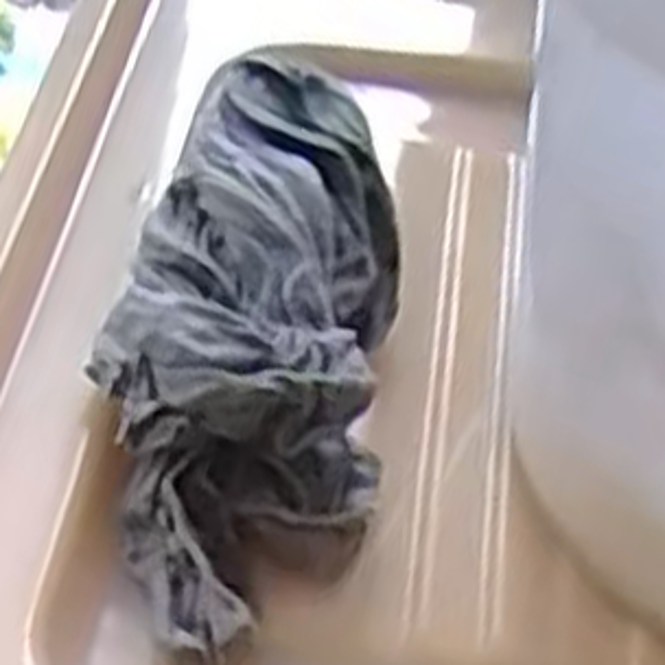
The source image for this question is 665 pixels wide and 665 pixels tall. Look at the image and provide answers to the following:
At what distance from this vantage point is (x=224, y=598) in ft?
1.336

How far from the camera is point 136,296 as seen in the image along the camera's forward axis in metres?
0.448

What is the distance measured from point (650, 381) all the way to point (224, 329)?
0.351 ft

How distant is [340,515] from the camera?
426 mm

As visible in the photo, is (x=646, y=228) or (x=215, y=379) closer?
(x=646, y=228)

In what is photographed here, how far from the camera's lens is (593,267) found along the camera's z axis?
14.93 inches

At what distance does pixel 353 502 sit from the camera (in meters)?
0.435

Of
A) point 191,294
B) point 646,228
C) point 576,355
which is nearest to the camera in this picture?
point 646,228

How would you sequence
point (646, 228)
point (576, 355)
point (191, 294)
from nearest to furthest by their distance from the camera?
1. point (646, 228)
2. point (576, 355)
3. point (191, 294)

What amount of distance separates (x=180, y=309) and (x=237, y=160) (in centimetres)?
6.5

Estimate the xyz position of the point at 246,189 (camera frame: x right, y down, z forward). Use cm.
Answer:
(-2.4, -3.9, 47.7)

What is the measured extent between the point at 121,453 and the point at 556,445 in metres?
0.107

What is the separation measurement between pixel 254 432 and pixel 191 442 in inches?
0.89

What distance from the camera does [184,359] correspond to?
16.84 inches

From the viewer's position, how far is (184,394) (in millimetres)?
426

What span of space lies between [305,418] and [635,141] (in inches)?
4.73

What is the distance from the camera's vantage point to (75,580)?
0.437m

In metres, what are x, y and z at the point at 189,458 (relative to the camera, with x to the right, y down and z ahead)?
(-0.036, 0.032, 0.442)

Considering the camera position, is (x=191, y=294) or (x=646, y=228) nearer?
(x=646, y=228)

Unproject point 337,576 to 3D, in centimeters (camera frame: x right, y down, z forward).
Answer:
(0.1, 5.9, 42.2)

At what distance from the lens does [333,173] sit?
49.1 centimetres

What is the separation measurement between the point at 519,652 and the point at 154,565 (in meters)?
0.091

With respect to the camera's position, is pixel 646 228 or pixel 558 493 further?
pixel 558 493
